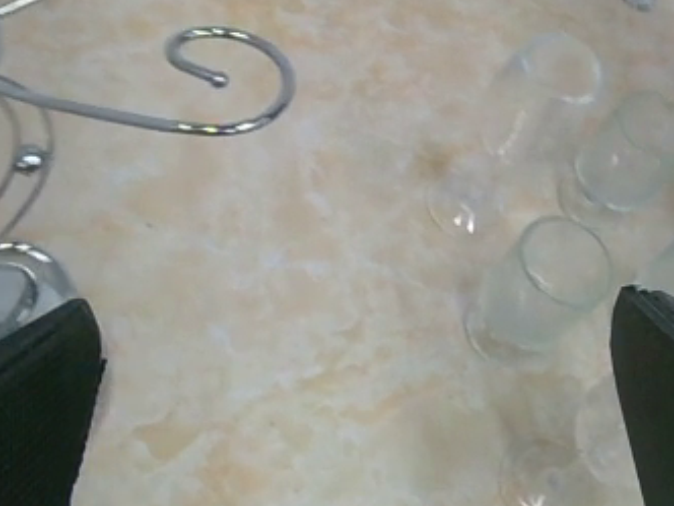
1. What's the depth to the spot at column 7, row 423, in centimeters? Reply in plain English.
In camera coordinates, the spot at column 7, row 423 has a depth of 11.0 centimeters.
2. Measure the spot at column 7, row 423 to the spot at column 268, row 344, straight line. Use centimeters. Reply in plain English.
Going straight from the spot at column 7, row 423 to the spot at column 268, row 344 covers 50.6 centimeters.
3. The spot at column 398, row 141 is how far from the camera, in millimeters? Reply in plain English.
In this image, the depth of the spot at column 398, row 141 is roughly 728 millimeters.
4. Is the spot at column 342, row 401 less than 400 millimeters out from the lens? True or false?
false
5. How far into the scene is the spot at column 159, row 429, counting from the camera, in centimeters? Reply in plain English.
The camera is separated from the spot at column 159, row 429 by 56.9 centimeters.
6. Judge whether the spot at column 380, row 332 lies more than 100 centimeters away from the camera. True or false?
false
